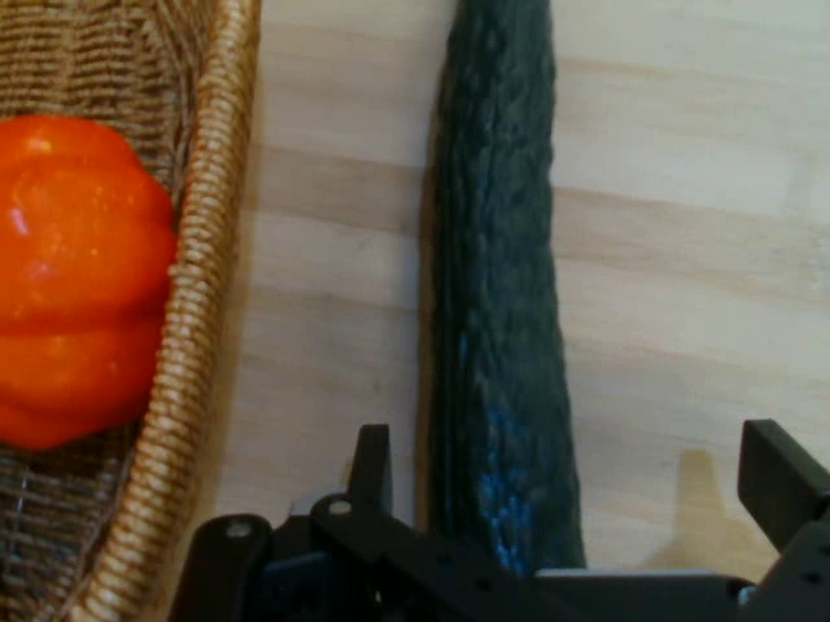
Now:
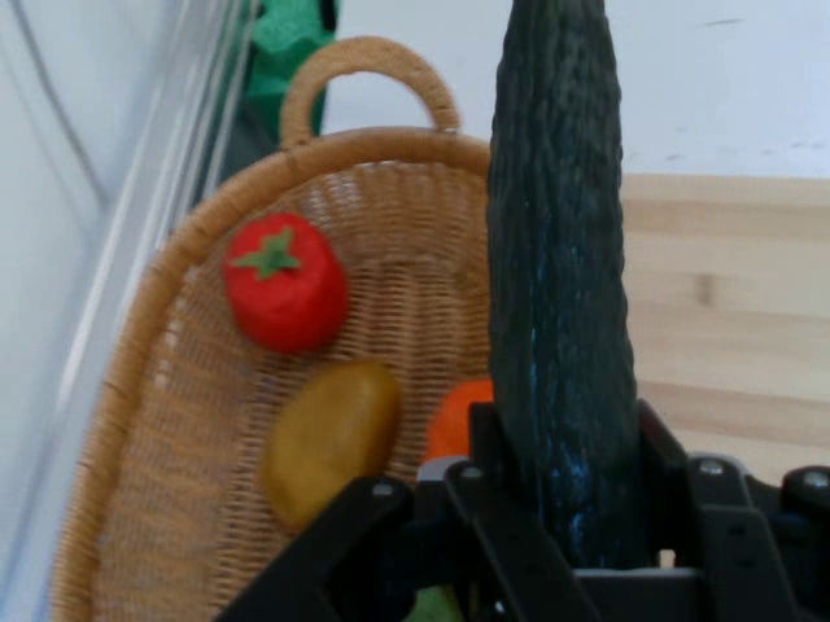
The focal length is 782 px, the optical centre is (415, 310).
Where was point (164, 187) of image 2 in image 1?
out of view
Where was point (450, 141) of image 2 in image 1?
out of view
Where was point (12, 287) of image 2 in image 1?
out of view
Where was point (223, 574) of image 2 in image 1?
out of view
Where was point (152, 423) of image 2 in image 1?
out of view
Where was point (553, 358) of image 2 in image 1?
moved
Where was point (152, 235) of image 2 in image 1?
out of view
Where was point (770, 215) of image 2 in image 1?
out of view
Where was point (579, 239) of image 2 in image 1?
moved
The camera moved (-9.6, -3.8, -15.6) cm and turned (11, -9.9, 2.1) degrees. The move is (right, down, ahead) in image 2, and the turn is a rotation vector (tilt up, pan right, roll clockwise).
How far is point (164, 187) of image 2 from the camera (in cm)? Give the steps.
Match in image 1: out of view, so can't triangulate
Depth ≈ 61.8 cm
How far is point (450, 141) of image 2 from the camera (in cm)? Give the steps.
Match in image 1: out of view, so can't triangulate
Depth ≈ 43.1 cm
